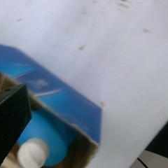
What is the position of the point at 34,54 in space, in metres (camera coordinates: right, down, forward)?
(-0.115, -0.069, 0.355)

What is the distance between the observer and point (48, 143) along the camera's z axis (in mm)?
194

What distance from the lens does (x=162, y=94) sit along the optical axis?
335 mm

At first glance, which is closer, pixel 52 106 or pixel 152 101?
pixel 52 106

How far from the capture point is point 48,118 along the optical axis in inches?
8.25

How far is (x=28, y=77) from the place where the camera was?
235 mm

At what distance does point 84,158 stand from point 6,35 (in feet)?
1.035

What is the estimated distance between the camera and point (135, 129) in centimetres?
35.4

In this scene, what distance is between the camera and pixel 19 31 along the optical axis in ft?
1.155

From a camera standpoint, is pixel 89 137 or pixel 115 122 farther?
pixel 115 122

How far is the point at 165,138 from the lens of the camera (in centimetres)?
46.6

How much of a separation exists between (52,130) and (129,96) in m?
0.207

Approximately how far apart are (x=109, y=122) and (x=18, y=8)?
33.5cm

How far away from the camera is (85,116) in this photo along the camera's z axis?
249 millimetres

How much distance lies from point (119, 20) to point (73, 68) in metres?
0.147

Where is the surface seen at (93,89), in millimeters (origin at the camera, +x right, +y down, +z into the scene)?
(22, 14, 352)

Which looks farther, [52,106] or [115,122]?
[115,122]
